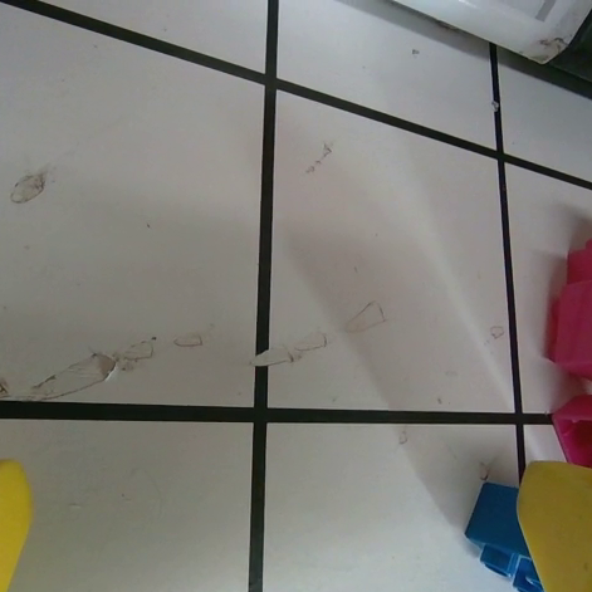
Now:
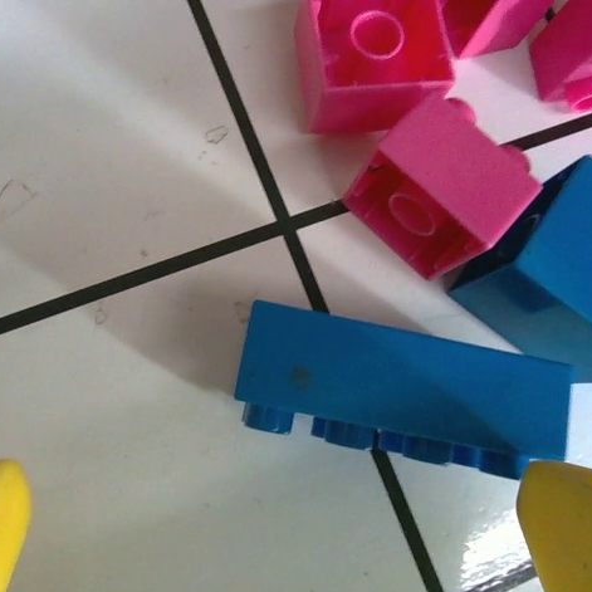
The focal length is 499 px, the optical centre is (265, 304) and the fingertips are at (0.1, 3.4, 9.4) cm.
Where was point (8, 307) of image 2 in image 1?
[348, 403]
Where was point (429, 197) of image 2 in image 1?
out of view
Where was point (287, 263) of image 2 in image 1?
[514, 446]
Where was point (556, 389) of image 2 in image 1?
out of view
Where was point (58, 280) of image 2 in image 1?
[384, 397]
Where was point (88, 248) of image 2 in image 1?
[408, 380]
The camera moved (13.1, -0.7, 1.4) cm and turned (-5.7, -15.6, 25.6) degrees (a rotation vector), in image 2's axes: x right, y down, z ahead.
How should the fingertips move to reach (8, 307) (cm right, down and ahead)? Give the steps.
Same point in image 1: (348, 403)
Lens distortion: small
Corrected for the turn = (348, 403) rotated by (5.7, 15.6, -25.6) degrees = (520, 280)
Parallax in x = 520 - 8 = 512 px
Pixels from centre = 520 - 265 = 255 px
Depth = (focal length × move right - pixels from centre × move ahead) / parallax = (499 × 13.1 - 255 × 1.4) / 512 = (6536.9 - 357) / 512 = 6179.9 / 512 = 12.1 cm
Right of the camera = (x - centre x) × depth / focal length = (8 - 265) × 12.1 / 499 = -6.2 cm
Down from the camera = (y - centre y) × depth / focal length = (307 - 304) × 12.1 / 499 = 0.1 cm
Offset = (right, down, depth) - fingertips = (-6.2, 0.1, 12.1) - (0.1, 3.4, 9.4) = (-6.3, -3.3, 2.7) cm
Between the fingers? no
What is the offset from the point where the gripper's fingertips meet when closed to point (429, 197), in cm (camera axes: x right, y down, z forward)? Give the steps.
Same point in image 1: out of view, so can't triangulate
Estimated depth ≈ 10.9 cm
Right of the camera = (x - centre x) × depth / focal length = (429 - 265) × 10.9 / 499 = 3.6 cm
Down from the camera = (y - centre y) × depth / focal length = (197 - 304) × 10.9 / 499 = -2.3 cm
Offset = (right, down, depth) - fingertips = (3.6, -2.3, 10.9) - (0.1, 3.4, 9.4) = (3.5, -5.7, 1.5) cm
Between the fingers? no
